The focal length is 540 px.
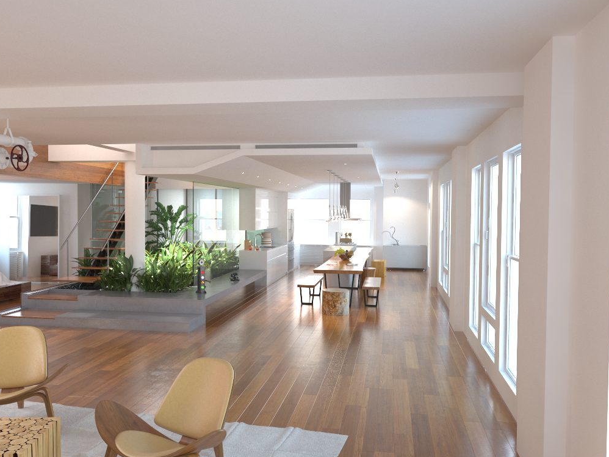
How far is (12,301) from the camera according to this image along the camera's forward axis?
1021 centimetres

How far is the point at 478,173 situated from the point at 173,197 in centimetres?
847

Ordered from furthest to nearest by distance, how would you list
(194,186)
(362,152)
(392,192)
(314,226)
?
(314,226) → (392,192) → (194,186) → (362,152)

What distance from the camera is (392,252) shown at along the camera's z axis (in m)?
16.2

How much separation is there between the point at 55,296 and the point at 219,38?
702cm

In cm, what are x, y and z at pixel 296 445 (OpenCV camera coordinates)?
(-6, 162, 404)

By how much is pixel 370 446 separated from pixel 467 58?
2871mm

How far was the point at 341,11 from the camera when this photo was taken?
283 cm

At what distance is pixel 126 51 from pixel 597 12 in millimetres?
2812

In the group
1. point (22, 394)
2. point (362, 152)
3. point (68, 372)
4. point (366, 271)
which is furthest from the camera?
point (366, 271)

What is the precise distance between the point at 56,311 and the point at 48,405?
476 cm

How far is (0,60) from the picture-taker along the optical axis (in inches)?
150

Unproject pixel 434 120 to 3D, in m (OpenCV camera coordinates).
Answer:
(1.37, -1.13, 5.67)

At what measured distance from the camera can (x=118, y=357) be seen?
640cm

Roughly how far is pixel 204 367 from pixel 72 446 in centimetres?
125

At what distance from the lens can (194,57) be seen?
3.72m

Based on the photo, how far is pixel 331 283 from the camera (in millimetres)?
12583

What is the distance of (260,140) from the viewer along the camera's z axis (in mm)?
7423

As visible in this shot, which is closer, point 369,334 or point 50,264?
point 369,334

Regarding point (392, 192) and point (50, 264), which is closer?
point (50, 264)

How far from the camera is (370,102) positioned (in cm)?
436

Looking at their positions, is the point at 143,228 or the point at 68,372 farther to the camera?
the point at 143,228

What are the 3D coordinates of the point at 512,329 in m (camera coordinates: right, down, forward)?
(1.95, 0.94, 5.09)
